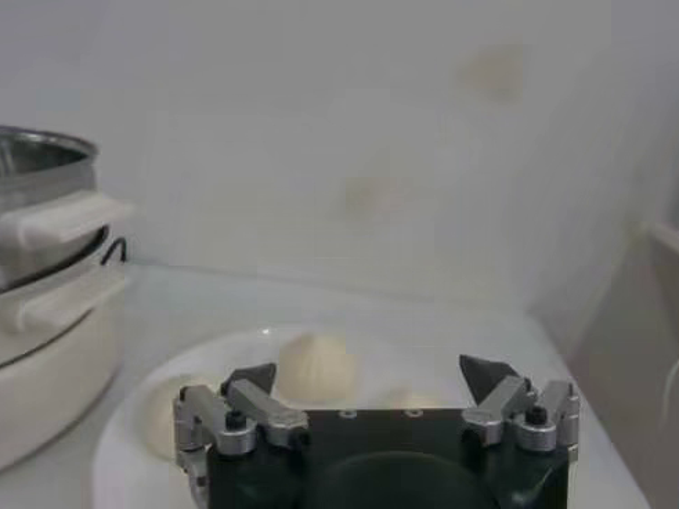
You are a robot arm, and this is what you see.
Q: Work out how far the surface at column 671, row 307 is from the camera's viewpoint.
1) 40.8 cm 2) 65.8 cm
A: 2
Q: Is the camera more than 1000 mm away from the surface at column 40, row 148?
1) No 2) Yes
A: 1
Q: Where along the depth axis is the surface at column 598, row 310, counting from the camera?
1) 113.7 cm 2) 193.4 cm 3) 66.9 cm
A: 3
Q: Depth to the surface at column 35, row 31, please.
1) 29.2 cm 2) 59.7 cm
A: 2
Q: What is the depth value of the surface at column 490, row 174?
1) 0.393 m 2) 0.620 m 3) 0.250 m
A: 2
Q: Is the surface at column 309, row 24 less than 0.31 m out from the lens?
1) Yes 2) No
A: 2
